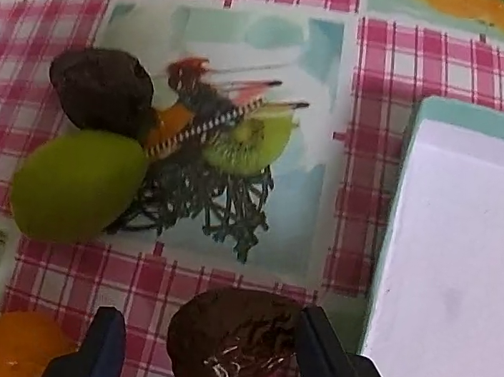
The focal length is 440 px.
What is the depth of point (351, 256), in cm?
15.2
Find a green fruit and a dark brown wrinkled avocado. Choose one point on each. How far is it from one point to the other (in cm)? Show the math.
Green fruit: pixel (78, 181), depth ≈ 14.4 cm
Dark brown wrinkled avocado: pixel (229, 338), depth ≈ 12.1 cm
Difference in the image plane ≈ 6.8 cm
Depth difference = 14.4 - 12.1 = 2.3 cm
Straight-line distance = √(difference in the image plane² + depth difference²) = √(6.8² + 2.3²) = 7.2 cm
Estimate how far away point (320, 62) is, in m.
0.177
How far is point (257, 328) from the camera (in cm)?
12.1
